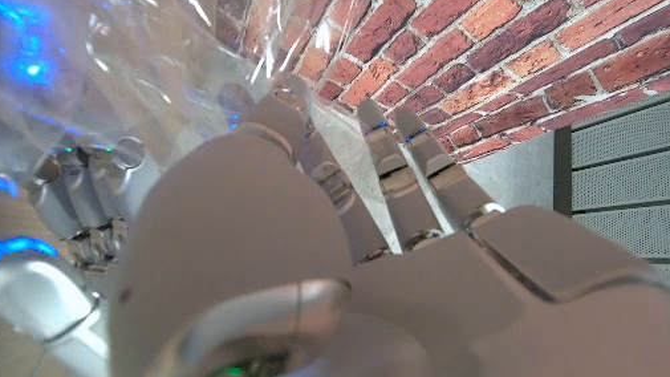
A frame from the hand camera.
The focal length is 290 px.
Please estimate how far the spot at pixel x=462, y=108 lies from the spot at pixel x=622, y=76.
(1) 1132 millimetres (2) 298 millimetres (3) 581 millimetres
(2)
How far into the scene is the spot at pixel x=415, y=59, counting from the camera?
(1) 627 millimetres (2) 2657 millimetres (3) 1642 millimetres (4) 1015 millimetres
(1)
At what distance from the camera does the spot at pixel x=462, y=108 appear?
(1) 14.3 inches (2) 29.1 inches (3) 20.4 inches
(2)
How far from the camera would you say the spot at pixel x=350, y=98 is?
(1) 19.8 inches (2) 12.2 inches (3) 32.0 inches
(3)
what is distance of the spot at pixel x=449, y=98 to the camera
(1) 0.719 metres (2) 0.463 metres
(1)
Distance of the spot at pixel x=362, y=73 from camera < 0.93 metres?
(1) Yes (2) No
(1)
